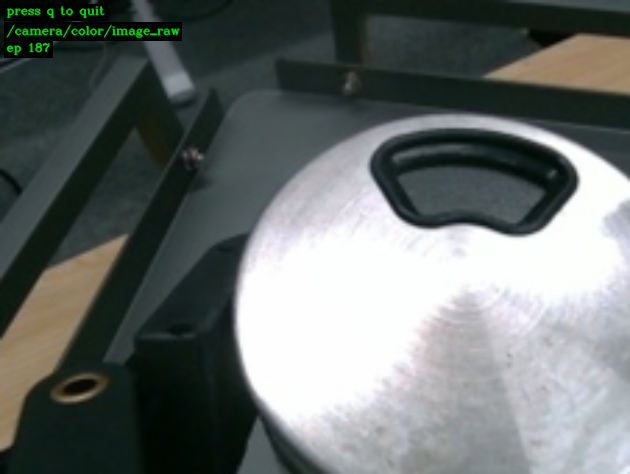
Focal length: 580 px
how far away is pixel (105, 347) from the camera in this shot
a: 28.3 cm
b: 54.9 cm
a
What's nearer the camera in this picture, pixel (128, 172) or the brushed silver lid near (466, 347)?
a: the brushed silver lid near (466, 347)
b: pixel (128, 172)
a
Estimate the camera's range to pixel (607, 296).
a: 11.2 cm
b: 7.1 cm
b
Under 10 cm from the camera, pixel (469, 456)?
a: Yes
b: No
a
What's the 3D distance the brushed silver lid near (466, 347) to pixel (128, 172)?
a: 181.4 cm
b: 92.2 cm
a
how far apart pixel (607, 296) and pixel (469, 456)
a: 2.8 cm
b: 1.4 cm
a
